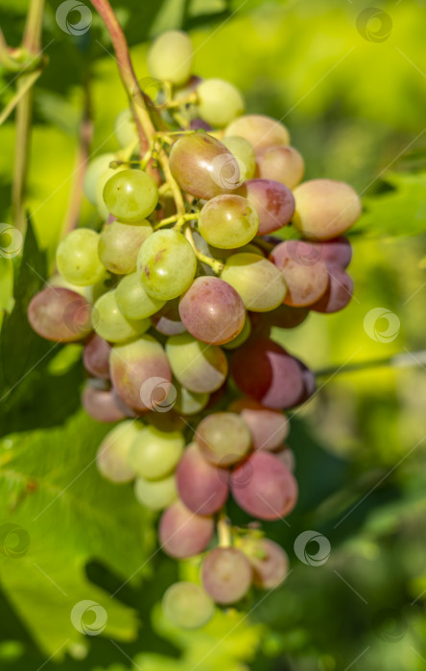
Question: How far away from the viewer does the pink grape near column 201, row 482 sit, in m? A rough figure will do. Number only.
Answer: 0.36

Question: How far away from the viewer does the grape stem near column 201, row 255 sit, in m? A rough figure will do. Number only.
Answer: 0.33

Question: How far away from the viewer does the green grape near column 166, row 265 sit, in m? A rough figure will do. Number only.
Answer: 0.31

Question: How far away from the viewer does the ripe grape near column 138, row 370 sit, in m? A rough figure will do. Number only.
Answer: 0.33

